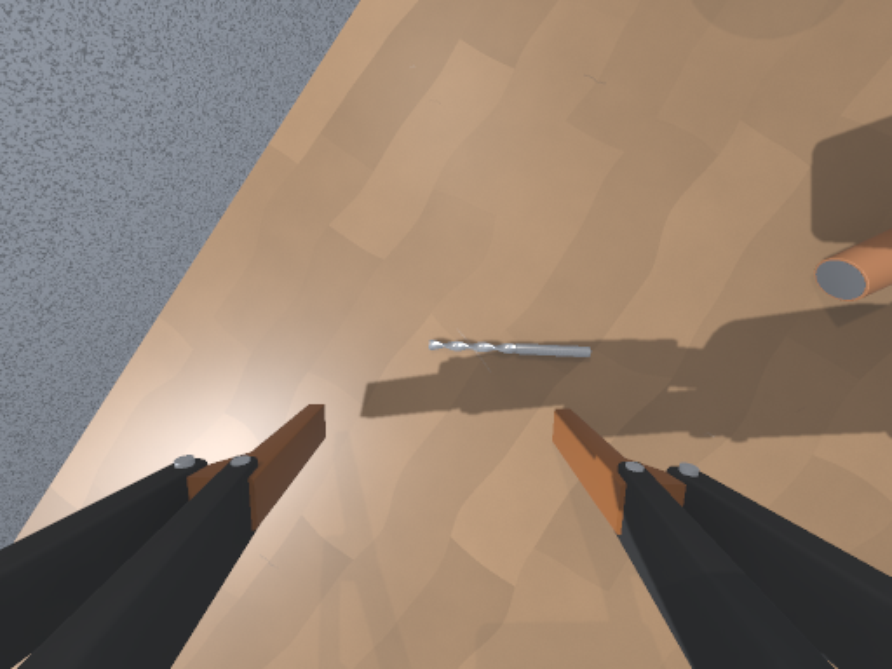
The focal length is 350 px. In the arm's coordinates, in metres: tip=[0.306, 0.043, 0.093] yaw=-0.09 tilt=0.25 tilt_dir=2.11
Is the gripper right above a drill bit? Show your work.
Drill bit: pixel (516, 349)
Going straight down, the gripper lands at: (443, 418)
Gap right in the image ≈ 0.032 m
Gap up in the image ≈ 0.032 m
Image right, in the arm's axes = (cos(yaw), sin(yaw)) = (cos(-0.09), sin(-0.09)) = (0.996, -0.090)
Image up, in the arm's axes = (-sin(yaw), cos(yaw)) = (0.090, 0.996)
Move = gap right · image right + gap up · image up = 0.032 · (0.996, -0.090) + 0.032 · (0.090, 0.996) = (0.035, 0.029) m
Target = tip + move = (0.306, 0.043) + (0.035, 0.029) = (0.341, 0.072) m
Distance to move = √(0.035² + 0.029²) = 0.045 m
Lined up (within 0.02 m)? 0.045 ≥ 0.02, so no
